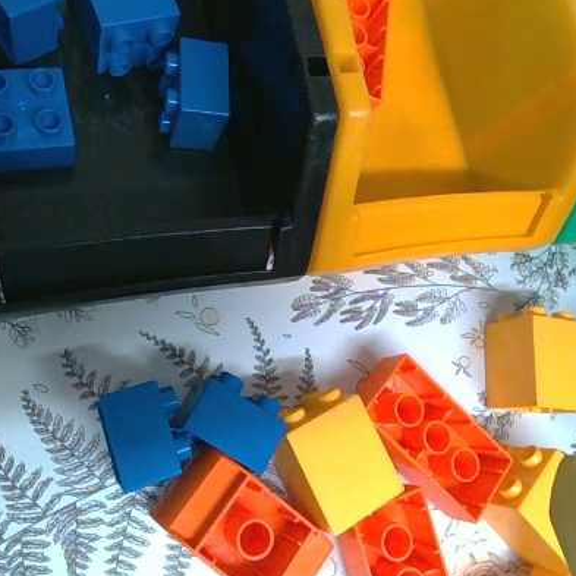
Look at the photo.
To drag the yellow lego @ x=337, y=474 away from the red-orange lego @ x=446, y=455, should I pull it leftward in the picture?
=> yes
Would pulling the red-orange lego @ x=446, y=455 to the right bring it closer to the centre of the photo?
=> no
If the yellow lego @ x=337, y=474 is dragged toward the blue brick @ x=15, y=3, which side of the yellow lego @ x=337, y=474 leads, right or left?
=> left
